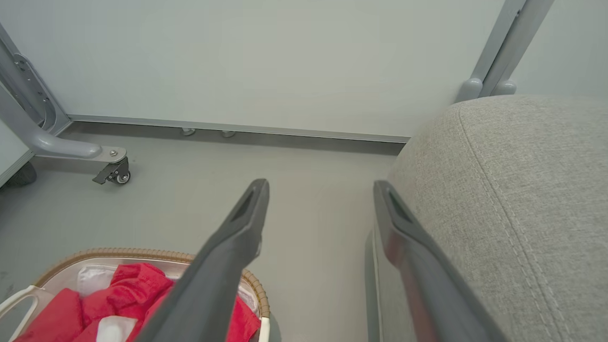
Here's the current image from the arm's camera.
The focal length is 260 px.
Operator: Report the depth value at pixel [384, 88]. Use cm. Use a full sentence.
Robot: The z-distance from the camera to pixel [384, 88] is 53.1 cm.
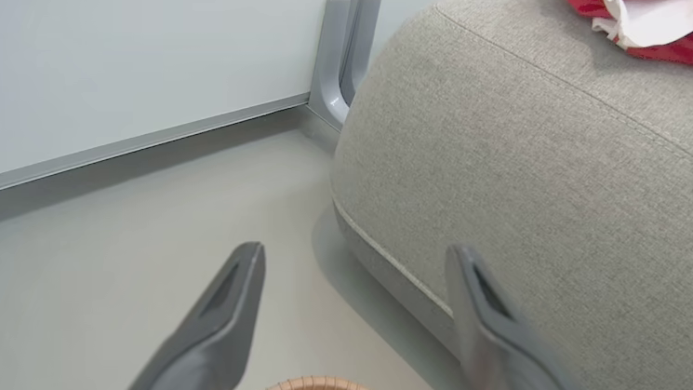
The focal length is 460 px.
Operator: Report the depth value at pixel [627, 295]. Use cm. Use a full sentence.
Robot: The z-distance from the camera to pixel [627, 295] is 29.4 cm.
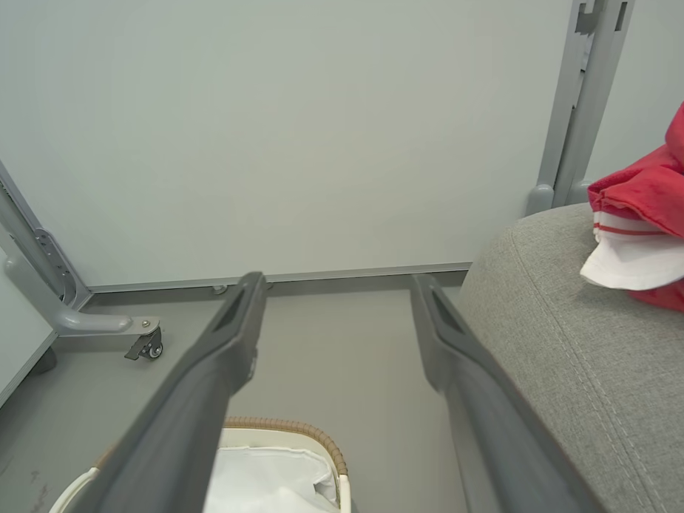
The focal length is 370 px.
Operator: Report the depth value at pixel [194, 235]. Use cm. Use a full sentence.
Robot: The z-distance from the camera to pixel [194, 235] is 70.9 cm.
